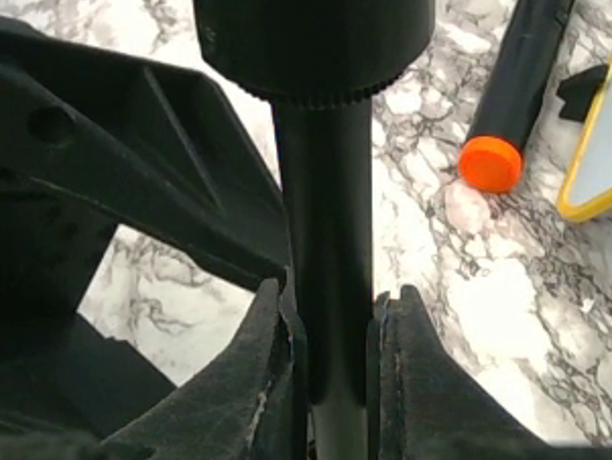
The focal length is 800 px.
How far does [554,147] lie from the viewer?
43.2 centimetres

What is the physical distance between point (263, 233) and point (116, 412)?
0.194ft

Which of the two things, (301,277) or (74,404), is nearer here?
(301,277)

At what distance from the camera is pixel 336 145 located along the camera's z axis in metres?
0.09

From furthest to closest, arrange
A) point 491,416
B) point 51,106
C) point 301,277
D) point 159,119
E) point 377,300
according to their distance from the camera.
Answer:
point 159,119 > point 51,106 > point 377,300 > point 301,277 > point 491,416

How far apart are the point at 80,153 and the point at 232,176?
4.9 cm

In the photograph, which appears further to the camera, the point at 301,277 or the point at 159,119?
the point at 159,119

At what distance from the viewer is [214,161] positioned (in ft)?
0.68

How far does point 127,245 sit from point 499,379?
0.20 metres

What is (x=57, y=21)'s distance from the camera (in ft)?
1.87

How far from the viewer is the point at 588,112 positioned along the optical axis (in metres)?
0.41

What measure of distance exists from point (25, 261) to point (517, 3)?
36.7 centimetres

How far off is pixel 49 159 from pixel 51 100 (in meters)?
0.01

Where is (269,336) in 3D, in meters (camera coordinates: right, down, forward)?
(-0.005, 0.015, 0.114)

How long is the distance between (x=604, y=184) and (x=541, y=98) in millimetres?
102

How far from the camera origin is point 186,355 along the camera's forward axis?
14.69 inches

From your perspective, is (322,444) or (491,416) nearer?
(491,416)

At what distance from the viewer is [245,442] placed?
78 mm

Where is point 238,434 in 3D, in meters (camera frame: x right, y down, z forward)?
(-0.006, 0.020, 0.081)

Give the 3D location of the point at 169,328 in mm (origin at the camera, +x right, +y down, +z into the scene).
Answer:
(-63, 46, 384)

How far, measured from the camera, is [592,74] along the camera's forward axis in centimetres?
41.9

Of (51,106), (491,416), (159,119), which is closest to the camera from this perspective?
(491,416)

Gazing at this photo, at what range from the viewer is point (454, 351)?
35.6 centimetres
